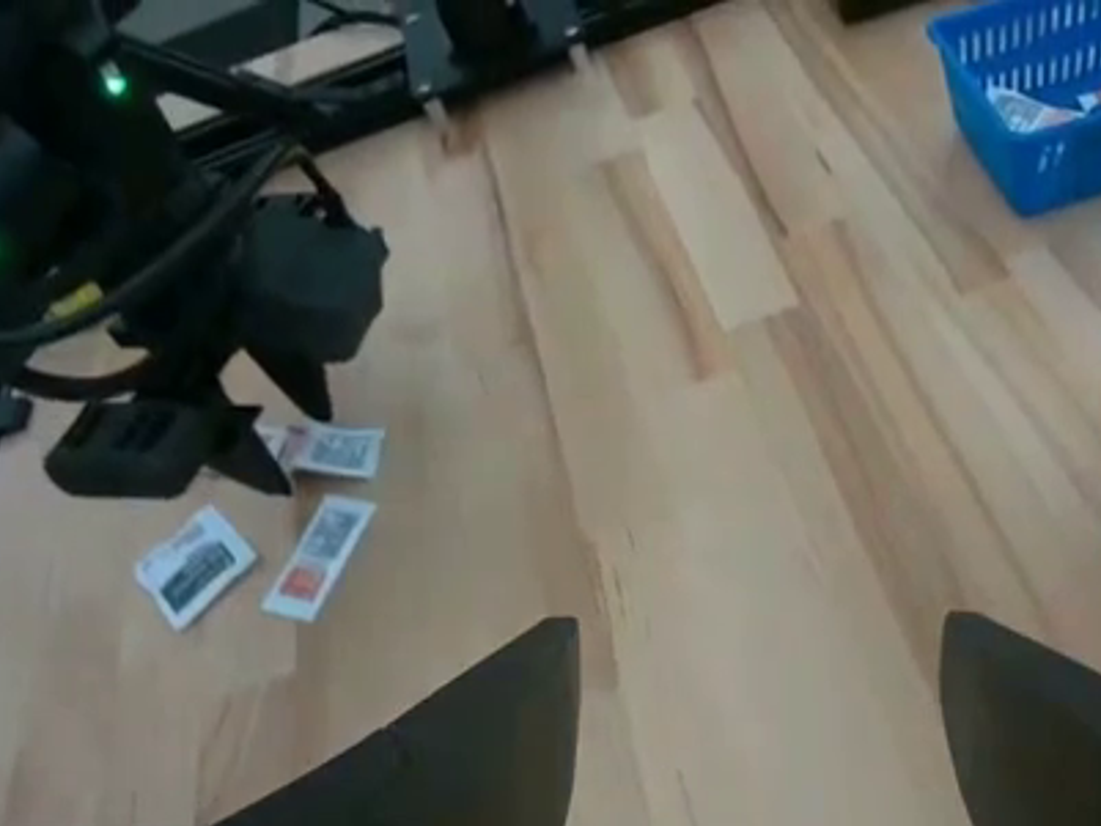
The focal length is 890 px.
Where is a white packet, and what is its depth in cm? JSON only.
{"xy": [311, 574], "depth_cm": 42.0}
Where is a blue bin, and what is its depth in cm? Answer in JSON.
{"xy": [1055, 50], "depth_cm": 47.4}
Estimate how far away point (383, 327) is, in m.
0.509
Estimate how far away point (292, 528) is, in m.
0.440
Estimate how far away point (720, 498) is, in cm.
39.1
